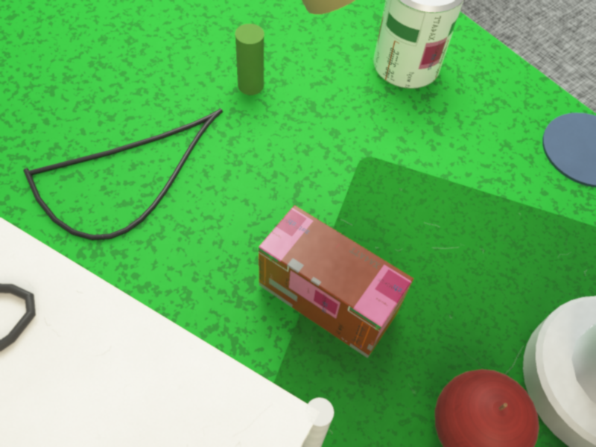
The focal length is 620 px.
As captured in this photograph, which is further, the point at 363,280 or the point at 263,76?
the point at 263,76

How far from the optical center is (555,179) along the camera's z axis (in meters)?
0.617

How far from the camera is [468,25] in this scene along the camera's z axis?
727mm

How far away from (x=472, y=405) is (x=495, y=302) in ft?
0.448

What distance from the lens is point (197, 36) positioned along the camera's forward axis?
0.696 metres

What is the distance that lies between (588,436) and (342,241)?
0.755 feet

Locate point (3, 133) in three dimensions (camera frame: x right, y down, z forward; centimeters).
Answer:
(-29.3, -8.9, 61.2)

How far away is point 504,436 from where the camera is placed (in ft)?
1.373

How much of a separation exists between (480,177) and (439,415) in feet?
0.855

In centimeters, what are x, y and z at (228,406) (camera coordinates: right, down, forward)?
(-2.6, 7.0, 23.4)

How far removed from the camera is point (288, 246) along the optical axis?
478mm

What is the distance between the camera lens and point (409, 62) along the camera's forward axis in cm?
63.5

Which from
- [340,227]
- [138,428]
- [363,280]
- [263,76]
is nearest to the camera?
[138,428]

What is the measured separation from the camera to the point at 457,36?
71.7 centimetres

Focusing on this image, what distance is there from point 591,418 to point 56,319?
39.2 centimetres

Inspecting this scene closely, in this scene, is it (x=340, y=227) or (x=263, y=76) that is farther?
(x=263, y=76)

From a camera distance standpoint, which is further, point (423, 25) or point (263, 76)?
point (263, 76)

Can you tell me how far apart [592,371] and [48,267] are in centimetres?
38.2

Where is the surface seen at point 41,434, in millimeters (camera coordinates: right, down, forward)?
(-94, 77, 226)

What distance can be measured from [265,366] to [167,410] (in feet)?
0.907

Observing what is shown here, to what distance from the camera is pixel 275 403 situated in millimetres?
236

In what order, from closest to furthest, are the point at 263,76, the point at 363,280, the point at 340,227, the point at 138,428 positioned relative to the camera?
1. the point at 138,428
2. the point at 363,280
3. the point at 340,227
4. the point at 263,76

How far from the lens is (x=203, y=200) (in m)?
0.583
